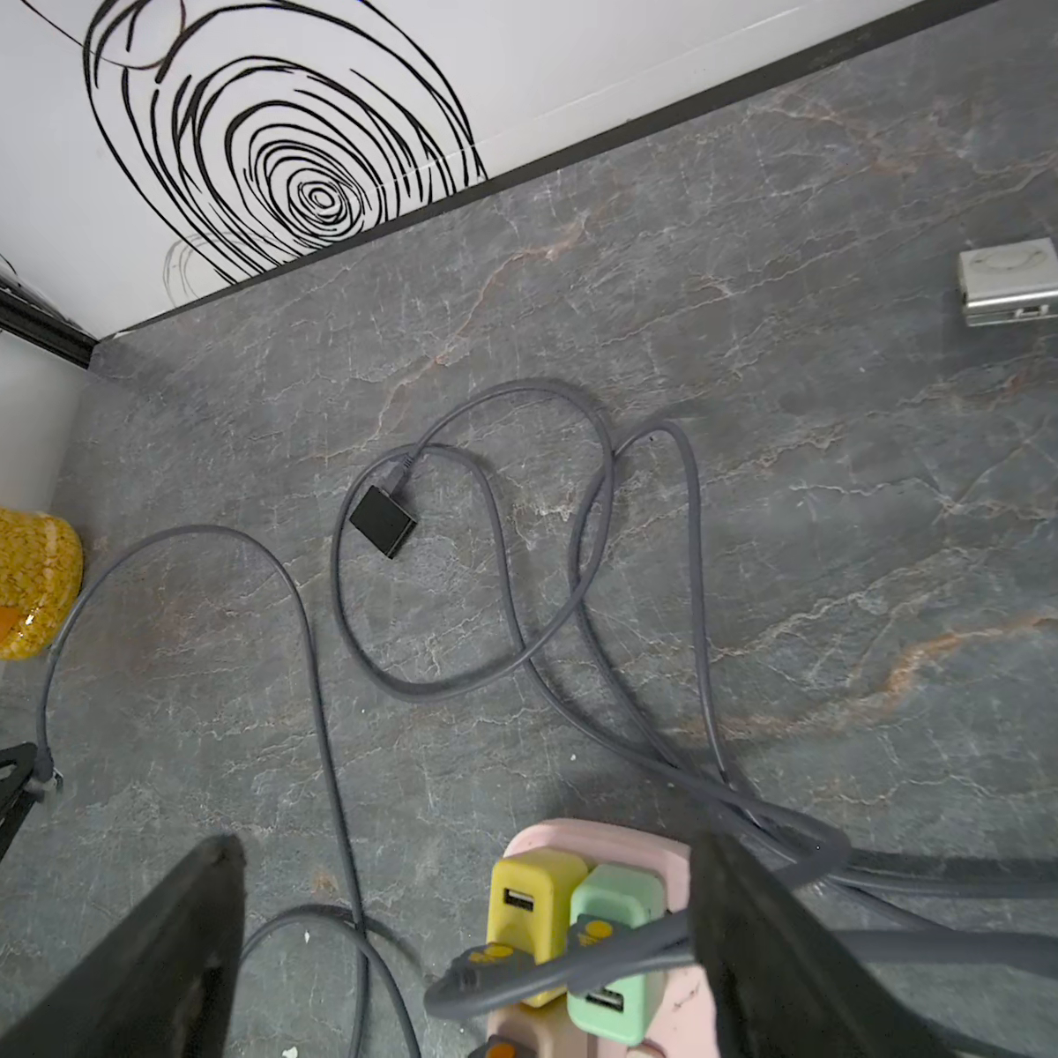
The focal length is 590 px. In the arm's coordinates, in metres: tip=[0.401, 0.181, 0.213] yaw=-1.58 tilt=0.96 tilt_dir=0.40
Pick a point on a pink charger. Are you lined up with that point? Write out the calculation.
Pink charger: pixel (635, 853)
Spot straight below the gripper: (700, 814)
Offset right in the image ≈ -0.022 m
Offset up in the image ≈ -0.013 m
Image right, in the arm's axes = (cos(yaw), sin(yaw)) = (cos(-1.58), sin(-1.58)) = (-0.009, -1.000)
Image up, in the arm's axes = (-sin(yaw), cos(yaw)) = (1.000, -0.009)
Move = offset right * image right + offset up * image up = -0.022 * (-0.009, -1.000) + (-0.013) * (1.000, -0.009) = (-0.013, 0.022) m
New position = tip + move = (0.401, 0.181) + (-0.013, 0.022) = (0.388, 0.203) m
Distance to move = sqrt((-0.013)^2 + 0.022^2) = 0.026 m
Lined up (within 0.02 m)? 0.026 >= 0.02, so no
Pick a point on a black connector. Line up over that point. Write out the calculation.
Black connector: pixel (382, 519)
Spot straight below the gripper: (700, 814)
Offset right in the image ≈ -0.169 m
Offset up in the image ≈ 0.156 m
Image right, in the arm's axes = (cos(yaw), sin(yaw)) = (cos(-1.58), sin(-1.58)) = (-0.009, -1.000)
Image up, in the arm's axes = (-sin(yaw), cos(yaw)) = (1.000, -0.009)
Move = offset right * image right + offset up * image up = -0.169 * (-0.009, -1.000) + 0.156 * (1.000, -0.009) = (0.158, 0.168) m
New position = tip + move = (0.401, 0.181) + (0.158, 0.168) = (0.559, 0.349) m
Distance to move = sqrt(0.158^2 + 0.168^2) = 0.231 m
Lined up already (within 0.02 m)? 0.231 >= 0.02, so no
